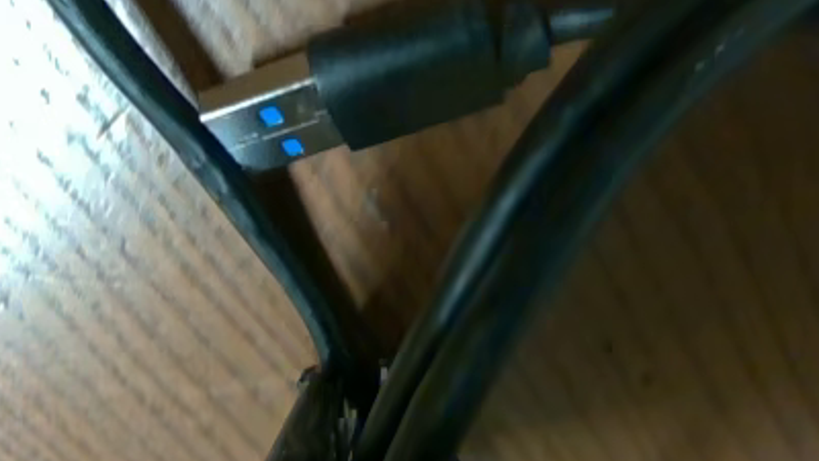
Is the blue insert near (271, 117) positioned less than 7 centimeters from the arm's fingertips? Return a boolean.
true
